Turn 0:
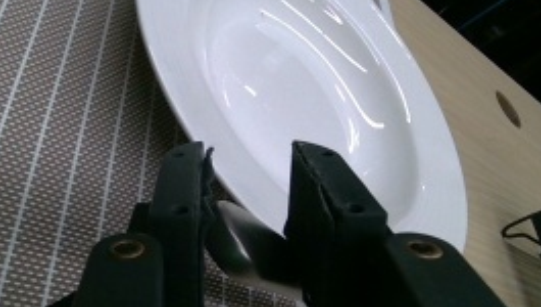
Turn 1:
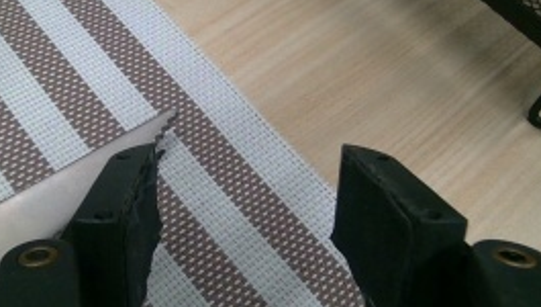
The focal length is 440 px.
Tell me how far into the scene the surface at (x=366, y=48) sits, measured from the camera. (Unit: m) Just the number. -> 0.162
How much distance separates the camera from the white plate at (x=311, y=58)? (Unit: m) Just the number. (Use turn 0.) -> 0.273
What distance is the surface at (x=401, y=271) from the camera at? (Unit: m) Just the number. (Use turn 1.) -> 0.076
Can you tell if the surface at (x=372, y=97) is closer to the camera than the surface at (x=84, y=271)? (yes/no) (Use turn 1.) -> No
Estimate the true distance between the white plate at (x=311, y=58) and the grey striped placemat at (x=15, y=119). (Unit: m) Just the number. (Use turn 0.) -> 0.180
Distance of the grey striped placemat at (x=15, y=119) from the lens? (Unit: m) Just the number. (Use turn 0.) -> 0.137
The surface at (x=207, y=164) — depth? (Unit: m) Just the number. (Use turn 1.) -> 0.126
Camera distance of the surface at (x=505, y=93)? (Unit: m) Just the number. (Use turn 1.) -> 0.166
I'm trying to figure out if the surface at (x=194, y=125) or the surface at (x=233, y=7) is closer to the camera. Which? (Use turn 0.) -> surface at (x=194, y=125)
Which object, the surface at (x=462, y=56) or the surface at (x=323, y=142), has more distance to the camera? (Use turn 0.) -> surface at (x=462, y=56)
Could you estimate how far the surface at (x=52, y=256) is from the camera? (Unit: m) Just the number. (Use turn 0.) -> 0.126
